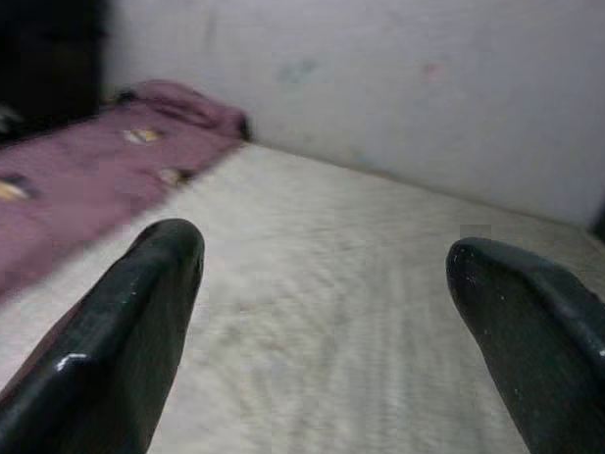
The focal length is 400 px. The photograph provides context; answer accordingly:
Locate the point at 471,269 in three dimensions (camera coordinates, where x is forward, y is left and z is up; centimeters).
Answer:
(9.3, -4.0, -1.0)

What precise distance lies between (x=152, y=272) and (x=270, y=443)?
1.602ft

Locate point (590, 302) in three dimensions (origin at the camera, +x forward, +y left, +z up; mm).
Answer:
(65, -48, -12)

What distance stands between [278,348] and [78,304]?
0.59 m

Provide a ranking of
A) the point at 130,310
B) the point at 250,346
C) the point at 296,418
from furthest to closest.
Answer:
the point at 250,346
the point at 296,418
the point at 130,310

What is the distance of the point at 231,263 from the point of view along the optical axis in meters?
0.80

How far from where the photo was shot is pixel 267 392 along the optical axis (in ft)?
1.81

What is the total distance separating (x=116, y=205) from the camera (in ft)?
2.83

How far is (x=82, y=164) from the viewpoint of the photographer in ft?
3.26

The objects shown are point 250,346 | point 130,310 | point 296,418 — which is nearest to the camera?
point 130,310

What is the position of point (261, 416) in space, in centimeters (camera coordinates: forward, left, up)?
(51.8, 5.4, -24.6)

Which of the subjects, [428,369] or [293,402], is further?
[428,369]

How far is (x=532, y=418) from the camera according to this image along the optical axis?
70 mm

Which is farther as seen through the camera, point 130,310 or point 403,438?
point 403,438

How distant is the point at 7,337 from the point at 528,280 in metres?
0.67

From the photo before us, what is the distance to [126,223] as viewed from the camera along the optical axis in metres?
0.84

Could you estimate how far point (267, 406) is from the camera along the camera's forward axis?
53.1 centimetres

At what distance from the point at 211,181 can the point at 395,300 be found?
1.986 ft

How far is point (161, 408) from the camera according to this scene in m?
0.08

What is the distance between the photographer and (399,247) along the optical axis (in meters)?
0.99

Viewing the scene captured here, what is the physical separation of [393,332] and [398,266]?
230 millimetres

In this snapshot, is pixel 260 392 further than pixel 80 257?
No

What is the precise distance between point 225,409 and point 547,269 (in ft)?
1.70
